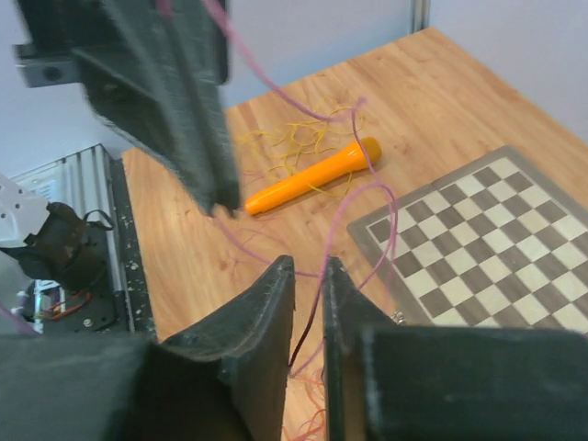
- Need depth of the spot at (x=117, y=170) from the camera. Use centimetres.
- 78.2 centimetres.
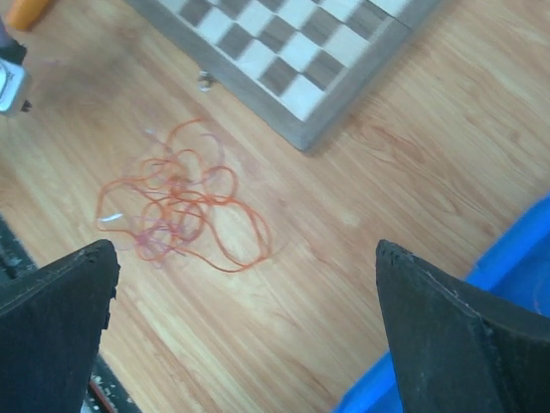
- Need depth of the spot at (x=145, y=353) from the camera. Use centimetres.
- 44.7 centimetres.
